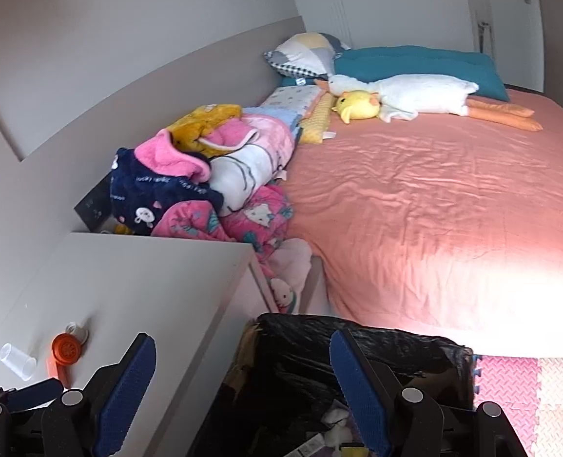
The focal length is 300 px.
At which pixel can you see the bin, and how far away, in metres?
(363, 333), 0.362 metres

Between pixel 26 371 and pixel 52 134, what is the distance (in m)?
0.521

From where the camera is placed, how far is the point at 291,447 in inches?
16.31

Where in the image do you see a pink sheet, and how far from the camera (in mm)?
(462,205), 767 mm

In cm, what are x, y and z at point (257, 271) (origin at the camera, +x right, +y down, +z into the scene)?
(-3.4, 6.0, 42.2)

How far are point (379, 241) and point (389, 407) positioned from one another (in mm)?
721

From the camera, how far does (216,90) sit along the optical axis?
1.128 meters

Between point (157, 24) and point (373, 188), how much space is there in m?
0.902

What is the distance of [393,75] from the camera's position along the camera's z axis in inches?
52.99

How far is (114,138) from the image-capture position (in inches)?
27.45

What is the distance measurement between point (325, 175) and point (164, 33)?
0.755 m

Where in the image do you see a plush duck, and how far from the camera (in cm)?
[389, 98], 124.6 cm

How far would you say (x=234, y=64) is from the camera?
124.6cm

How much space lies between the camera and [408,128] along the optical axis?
1141mm

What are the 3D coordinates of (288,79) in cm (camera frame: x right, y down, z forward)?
(6.7, -90.4, 165.9)

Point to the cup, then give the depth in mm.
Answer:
(19, 361), 281 mm

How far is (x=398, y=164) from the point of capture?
3.176 feet

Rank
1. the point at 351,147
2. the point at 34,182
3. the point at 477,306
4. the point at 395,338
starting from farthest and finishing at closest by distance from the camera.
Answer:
the point at 351,147, the point at 477,306, the point at 34,182, the point at 395,338

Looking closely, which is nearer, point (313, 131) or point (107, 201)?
point (107, 201)

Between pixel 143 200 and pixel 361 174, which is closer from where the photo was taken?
pixel 143 200

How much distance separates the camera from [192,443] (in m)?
0.285
